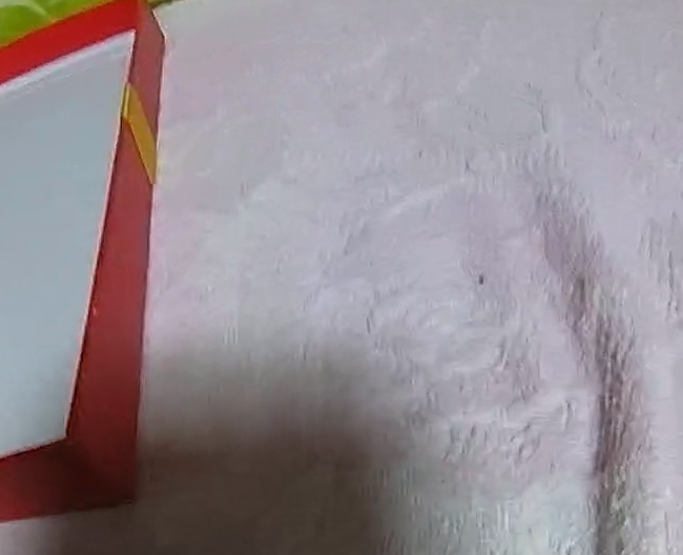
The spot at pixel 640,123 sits 0.23m from the camera.
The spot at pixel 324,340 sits 0.17m from the camera.
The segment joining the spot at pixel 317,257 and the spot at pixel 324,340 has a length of 0.03m.
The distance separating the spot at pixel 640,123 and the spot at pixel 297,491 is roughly 0.19m.
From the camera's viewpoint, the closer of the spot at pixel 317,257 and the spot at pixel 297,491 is the spot at pixel 297,491.
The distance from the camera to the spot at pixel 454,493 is 0.13m.
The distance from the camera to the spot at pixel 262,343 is 0.17m.
